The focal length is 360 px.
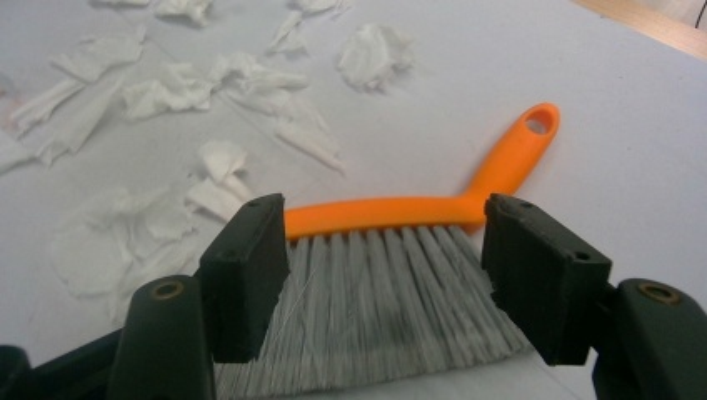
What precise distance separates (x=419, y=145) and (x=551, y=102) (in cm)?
10.6

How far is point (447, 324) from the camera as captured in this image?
14.9 cm

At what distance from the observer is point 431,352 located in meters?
0.144

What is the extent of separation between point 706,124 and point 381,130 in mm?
226

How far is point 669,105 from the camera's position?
25.4 centimetres

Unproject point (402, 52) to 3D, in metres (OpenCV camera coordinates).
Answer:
(0.032, -0.094, 0.231)

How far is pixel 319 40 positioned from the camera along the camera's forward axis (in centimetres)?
26.3

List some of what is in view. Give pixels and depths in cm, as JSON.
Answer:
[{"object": "bristles", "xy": [392, 284], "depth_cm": 15.6}]

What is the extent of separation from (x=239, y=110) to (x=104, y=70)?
9.6cm

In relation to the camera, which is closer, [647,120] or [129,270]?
[129,270]

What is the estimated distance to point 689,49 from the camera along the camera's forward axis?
11.47 inches

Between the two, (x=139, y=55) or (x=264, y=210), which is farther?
(x=139, y=55)

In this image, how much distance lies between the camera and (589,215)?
199 millimetres

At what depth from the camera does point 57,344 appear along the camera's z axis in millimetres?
146

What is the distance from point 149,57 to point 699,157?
0.364 meters

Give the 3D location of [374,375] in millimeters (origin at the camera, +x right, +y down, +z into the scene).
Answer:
(8, 68, 139)

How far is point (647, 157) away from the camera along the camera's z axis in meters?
0.226

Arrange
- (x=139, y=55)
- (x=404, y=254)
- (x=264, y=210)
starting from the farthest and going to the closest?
(x=139, y=55) > (x=404, y=254) > (x=264, y=210)
